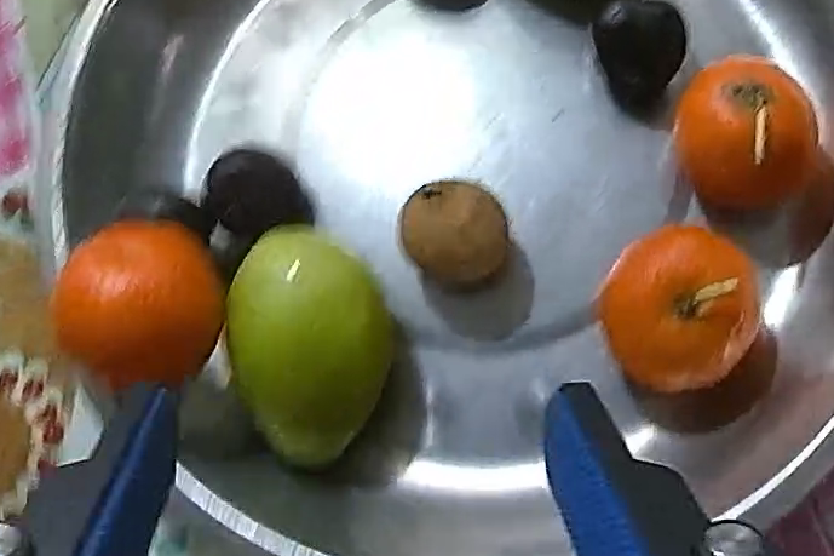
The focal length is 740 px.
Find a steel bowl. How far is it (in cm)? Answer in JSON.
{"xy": [253, 16], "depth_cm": 22.5}
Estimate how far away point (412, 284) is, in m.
0.189
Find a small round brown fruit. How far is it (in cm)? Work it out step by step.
Location: (455, 234)
Edges: (398, 234), (508, 234)
Size in the image = 508 - 398 = 110 px
Real size: about 2.6 cm
Distance from the camera = focal length * real size / size in the image = 740 * 2.6 / 110 = 17.5 cm
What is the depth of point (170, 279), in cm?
15.3
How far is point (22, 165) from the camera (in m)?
0.236
